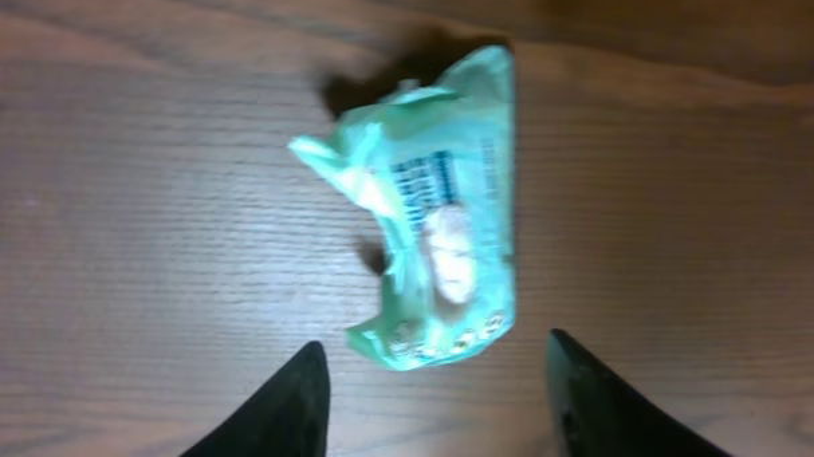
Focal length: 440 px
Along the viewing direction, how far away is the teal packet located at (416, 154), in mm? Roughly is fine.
About 132 millimeters from the camera.
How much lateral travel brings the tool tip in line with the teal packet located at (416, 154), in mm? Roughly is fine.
For the teal packet located at (416, 154): 3 millimeters left.
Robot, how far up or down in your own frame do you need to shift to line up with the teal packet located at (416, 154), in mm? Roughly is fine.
Estimate: 33 millimeters up.
